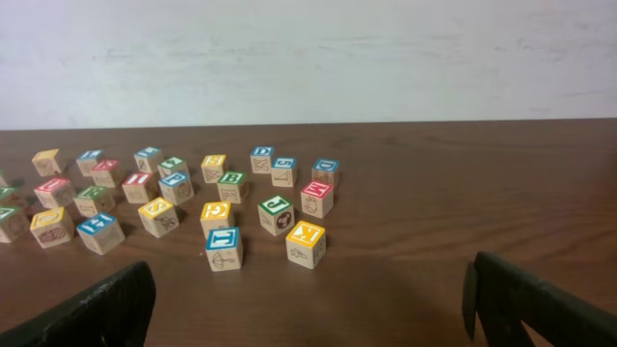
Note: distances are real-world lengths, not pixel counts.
Q: Tell me how far it is between point (198, 129) and point (554, 210).
A: 589 millimeters
Q: Tell me how far it is between point (298, 282) and point (33, 304).
A: 248 millimeters
Q: Tell me how far it is between point (307, 146) and point (557, 60).
A: 460 millimeters
Q: Determine whether point (298, 282) is located at a distance greater than 100 millimeters from the camera.
A: yes
